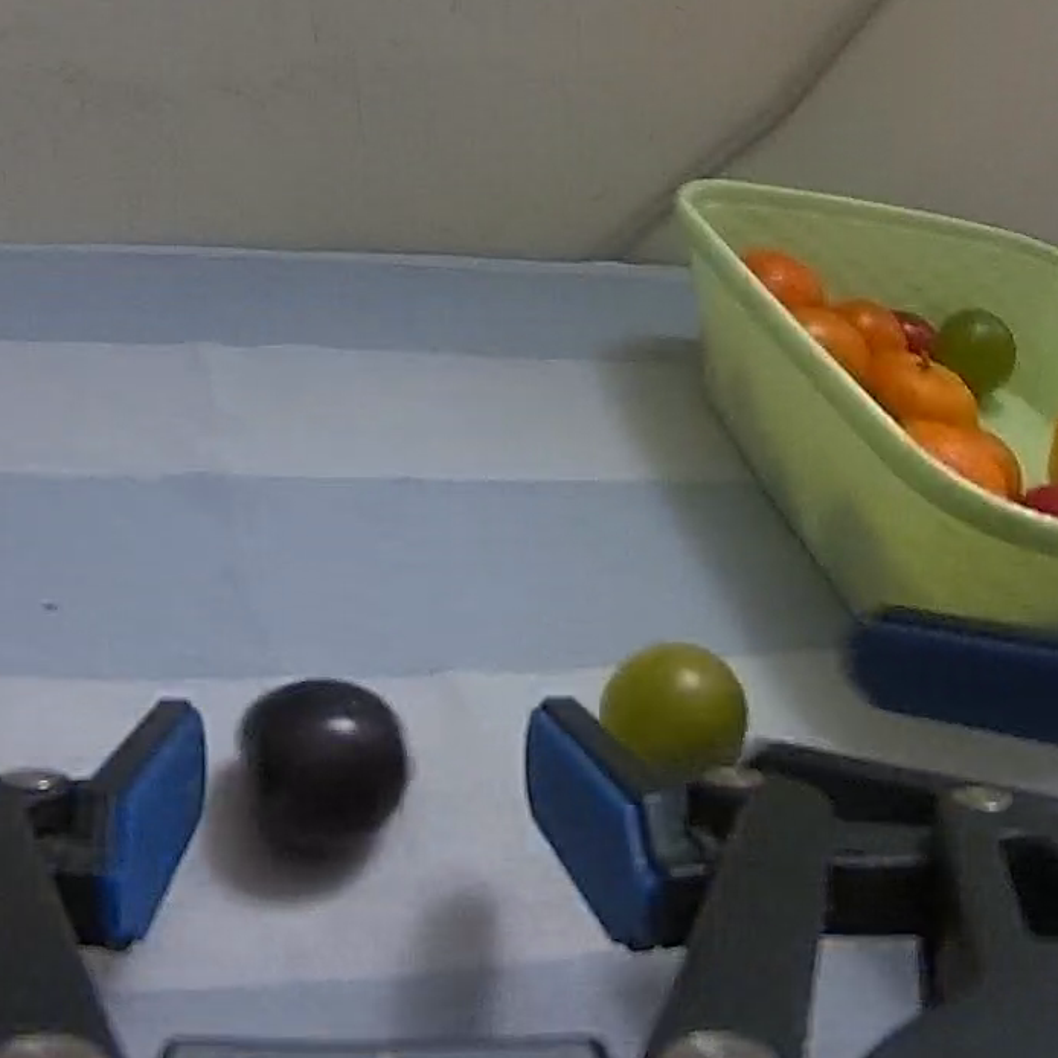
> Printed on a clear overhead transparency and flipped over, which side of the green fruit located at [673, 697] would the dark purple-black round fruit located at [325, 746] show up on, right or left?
right
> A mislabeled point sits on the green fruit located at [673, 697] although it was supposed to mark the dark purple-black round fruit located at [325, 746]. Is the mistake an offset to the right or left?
right
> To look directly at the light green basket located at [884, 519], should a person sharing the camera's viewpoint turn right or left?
right
